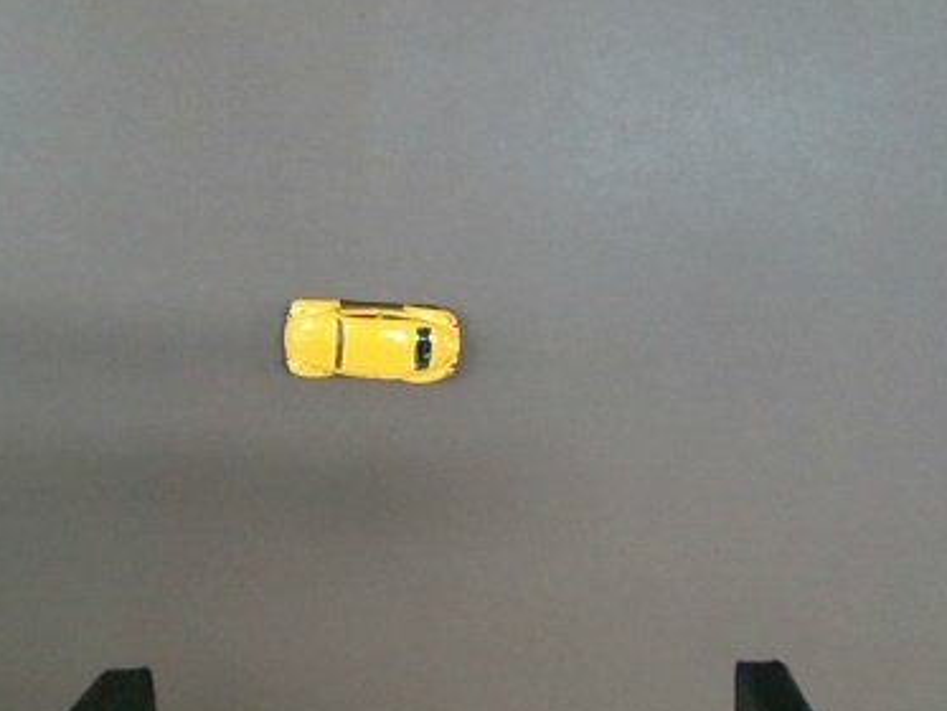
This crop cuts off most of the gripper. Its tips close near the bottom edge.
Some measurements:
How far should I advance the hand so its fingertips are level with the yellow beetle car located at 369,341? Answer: About 41.4 centimetres, forward only.
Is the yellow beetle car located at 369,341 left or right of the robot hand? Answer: Looks like left.
